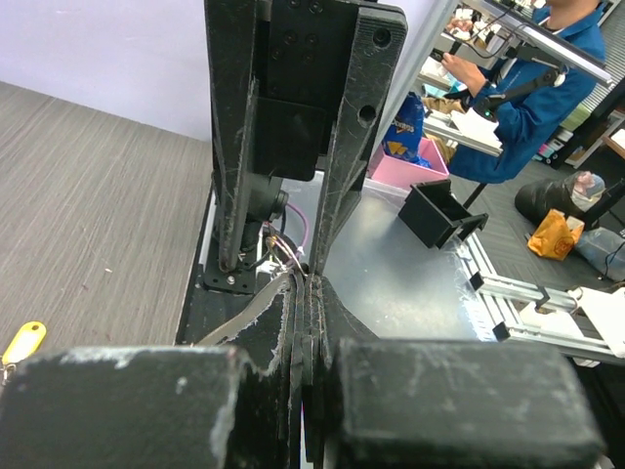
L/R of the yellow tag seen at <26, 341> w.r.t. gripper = left
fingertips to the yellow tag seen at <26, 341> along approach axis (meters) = 0.080
